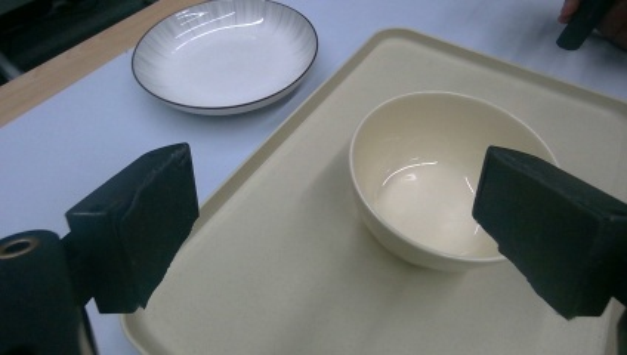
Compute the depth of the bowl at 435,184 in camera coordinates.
about 254 millimetres

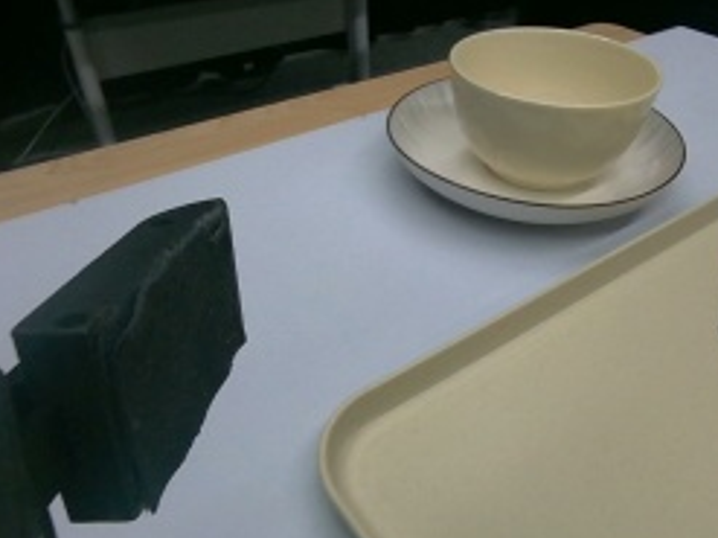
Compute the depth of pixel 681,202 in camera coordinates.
about 363 millimetres

